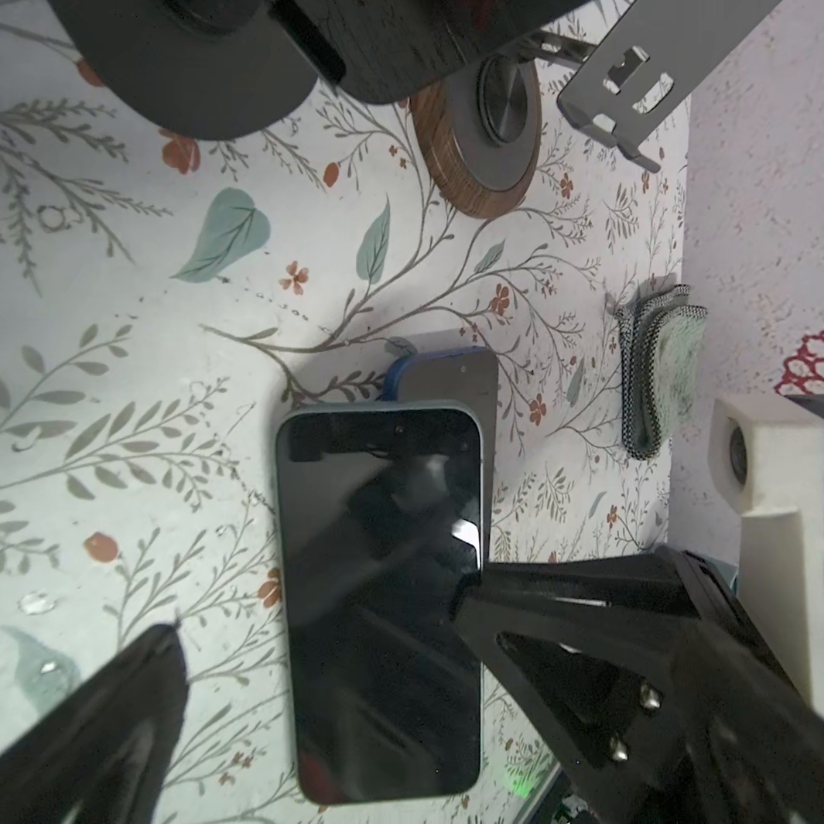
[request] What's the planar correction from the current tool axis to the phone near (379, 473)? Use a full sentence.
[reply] To line the gripper up with the phone near (379, 473) in its own frame, it should move 0.022 meters left and 0.028 meters down.
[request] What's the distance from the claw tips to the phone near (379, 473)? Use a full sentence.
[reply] The phone near (379, 473) lies roughly 0.089 meters from the fingertips.
